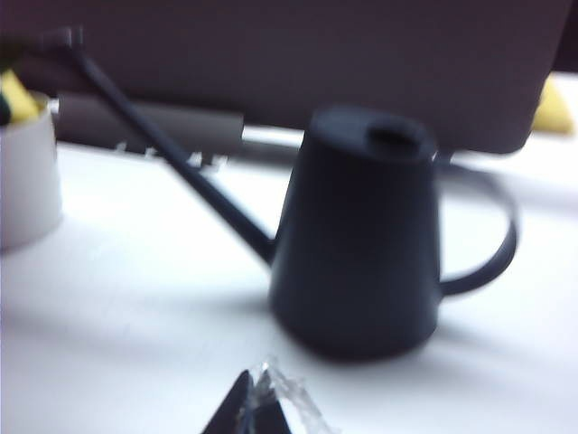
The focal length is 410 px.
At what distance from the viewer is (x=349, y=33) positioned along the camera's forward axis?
570 mm

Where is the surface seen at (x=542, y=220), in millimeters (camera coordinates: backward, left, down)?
(-505, -304, 5)

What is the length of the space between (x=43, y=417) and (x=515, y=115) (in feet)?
2.021

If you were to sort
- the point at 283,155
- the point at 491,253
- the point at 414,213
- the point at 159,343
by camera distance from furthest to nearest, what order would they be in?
the point at 283,155
the point at 491,253
the point at 159,343
the point at 414,213

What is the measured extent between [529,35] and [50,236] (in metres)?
0.614

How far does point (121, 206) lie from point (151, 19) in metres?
0.316

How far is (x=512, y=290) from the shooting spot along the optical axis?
393 mm

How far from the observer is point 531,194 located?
0.561m

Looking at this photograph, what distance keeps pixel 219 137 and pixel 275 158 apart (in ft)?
0.340

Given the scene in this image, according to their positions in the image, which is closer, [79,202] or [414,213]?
[414,213]

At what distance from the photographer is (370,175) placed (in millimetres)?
256

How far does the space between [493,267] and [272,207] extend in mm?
273

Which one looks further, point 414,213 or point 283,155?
point 283,155

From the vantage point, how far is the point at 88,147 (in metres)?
0.691

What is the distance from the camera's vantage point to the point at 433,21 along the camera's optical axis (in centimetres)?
53.0

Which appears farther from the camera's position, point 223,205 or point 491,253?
point 491,253

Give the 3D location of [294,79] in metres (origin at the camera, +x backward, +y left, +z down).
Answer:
(-0.630, -0.001, -0.209)

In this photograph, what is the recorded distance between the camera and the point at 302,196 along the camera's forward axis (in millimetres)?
288

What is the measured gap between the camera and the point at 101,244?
44.9cm

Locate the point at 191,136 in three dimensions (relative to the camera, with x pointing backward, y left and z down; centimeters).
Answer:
(-68.2, 17.0, -13.2)

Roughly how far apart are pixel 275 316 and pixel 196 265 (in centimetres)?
11.0

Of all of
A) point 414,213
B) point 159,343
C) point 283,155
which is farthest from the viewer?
point 283,155

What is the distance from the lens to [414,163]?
256 millimetres
